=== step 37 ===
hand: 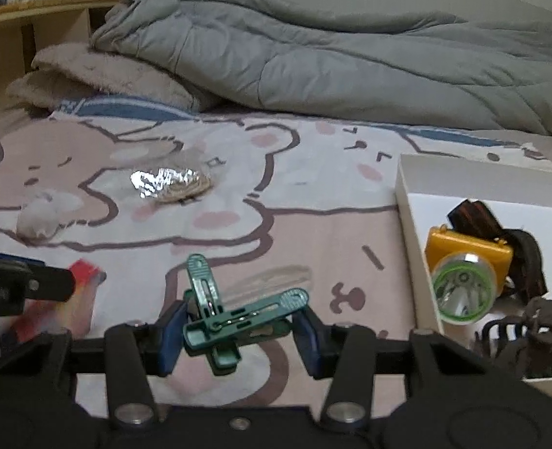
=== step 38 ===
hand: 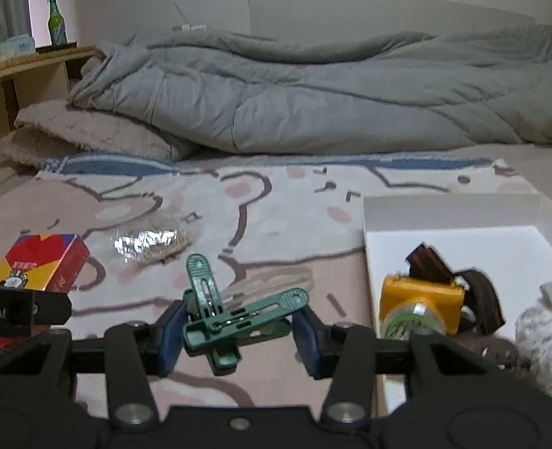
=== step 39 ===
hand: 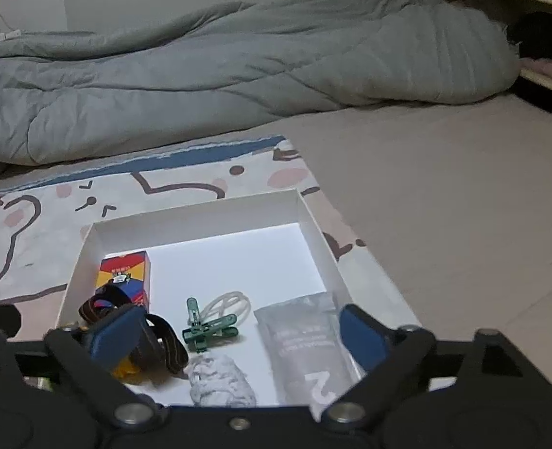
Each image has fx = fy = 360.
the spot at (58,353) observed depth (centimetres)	6.9
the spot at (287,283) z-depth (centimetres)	38.7
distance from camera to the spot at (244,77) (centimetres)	75.7
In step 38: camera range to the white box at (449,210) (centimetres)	43.2
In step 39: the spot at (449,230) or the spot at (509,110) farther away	spot at (509,110)
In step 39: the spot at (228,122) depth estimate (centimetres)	75.4
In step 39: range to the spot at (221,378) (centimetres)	24.8
